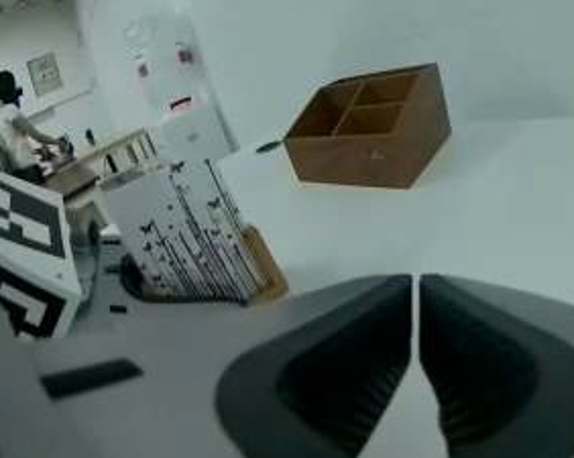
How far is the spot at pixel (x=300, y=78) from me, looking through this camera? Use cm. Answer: 91.8 centimeters
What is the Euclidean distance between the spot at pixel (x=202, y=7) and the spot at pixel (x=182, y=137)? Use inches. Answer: 22.5 inches
